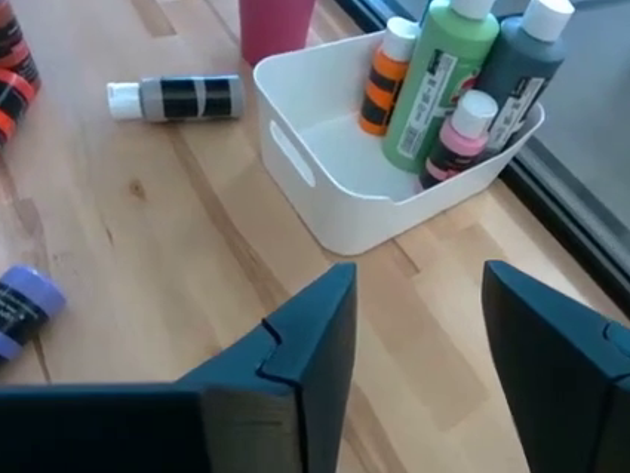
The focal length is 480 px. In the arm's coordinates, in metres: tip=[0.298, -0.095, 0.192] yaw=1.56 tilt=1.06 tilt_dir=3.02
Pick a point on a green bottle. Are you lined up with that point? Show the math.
Green bottle: at (461, 27)
Going straight down, the gripper lands at: (334, 468)
Gap right in the image ≈ 0.052 m
Gap up in the image ≈ 0.230 m
Image right, in the arm's axes = (cos(yaw), sin(yaw)) = (cos(1.56), sin(1.56)) = (0.011, 1.000)
Image up, in the arm's axes = (-sin(yaw), cos(yaw)) = (-1.000, 0.011)
Move = gap right × image right + gap up × image up = 0.052 × (0.011, 1.000) + 0.230 × (-1.000, 0.011) = (-0.229, 0.055) m
Target = tip + move = (0.298, -0.095) + (-0.229, 0.055) = (0.069, -0.040) m
Distance to move = √((-0.229)² + 0.055²) = 0.236 m
Lined up (within 0.02 m)? 0.236 ≥ 0.02, so no
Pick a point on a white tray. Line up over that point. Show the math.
White tray: at (359, 202)
Going straight down, the gripper lands at: (334, 468)
Gap right in the image ≈ -0.002 m
Gap up in the image ≈ 0.128 m
Image right, in the arm's axes = (cos(yaw), sin(yaw)) = (cos(1.56), sin(1.56)) = (0.011, 1.000)
Image up, in the arm's axes = (-sin(yaw), cos(yaw)) = (-1.000, 0.011)
Move = gap right × image right + gap up × image up = -0.002 × (0.011, 1.000) + 0.128 × (-1.000, 0.011) = (-0.128, -0.001) m
Target = tip + move = (0.298, -0.095) + (-0.128, -0.001) = (0.170, -0.096) m
Distance to move = √((-0.128)² + (-0.001)²) = 0.128 m
Lined up before the move (within 0.02 m)? 0.128 ≥ 0.02, so no
